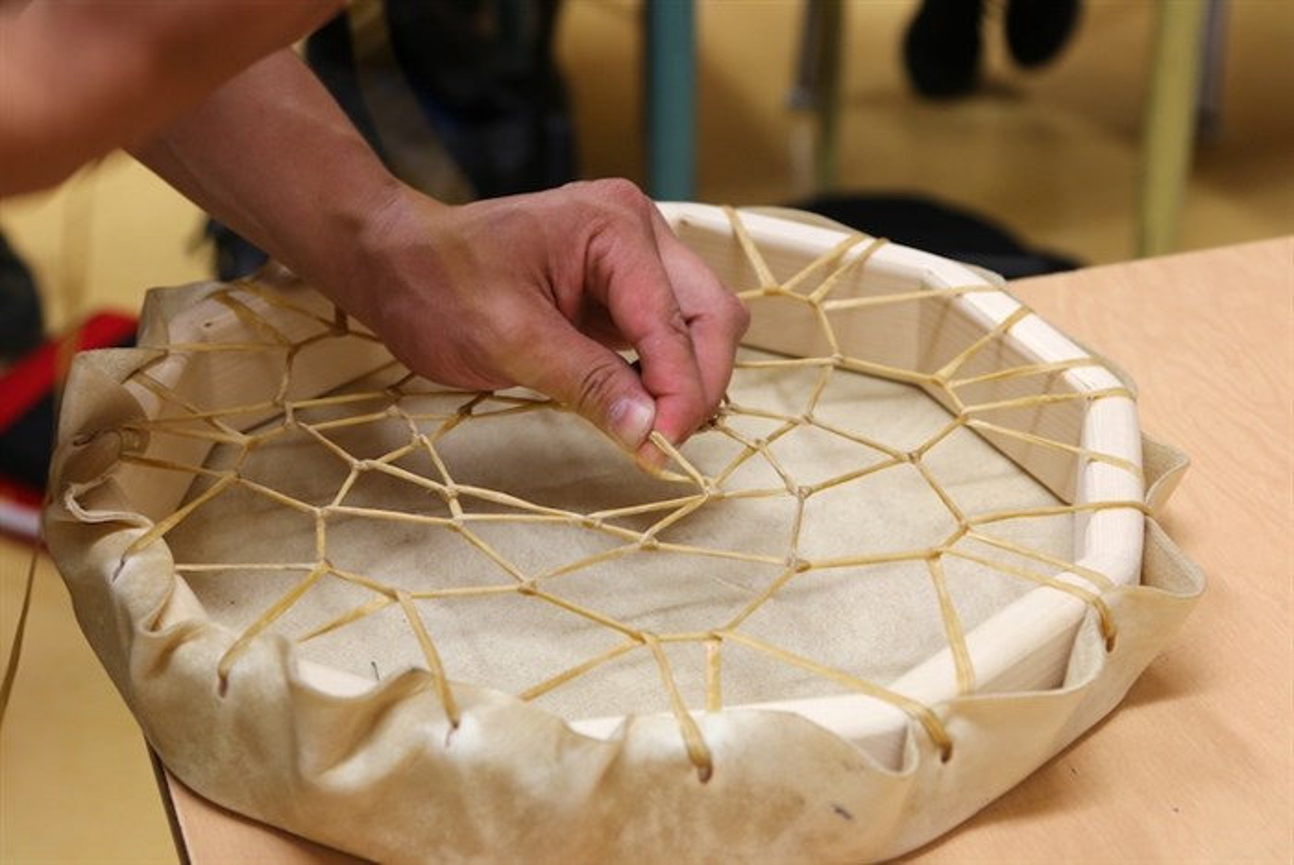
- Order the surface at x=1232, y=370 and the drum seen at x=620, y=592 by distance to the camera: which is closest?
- The drum seen at x=620, y=592.
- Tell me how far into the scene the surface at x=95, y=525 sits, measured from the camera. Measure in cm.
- 88.5 cm.
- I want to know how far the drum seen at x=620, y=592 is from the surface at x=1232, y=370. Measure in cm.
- 31.5 cm.
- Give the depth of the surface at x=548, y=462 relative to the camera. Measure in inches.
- 39.1 in.
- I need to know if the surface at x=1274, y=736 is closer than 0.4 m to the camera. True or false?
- False.
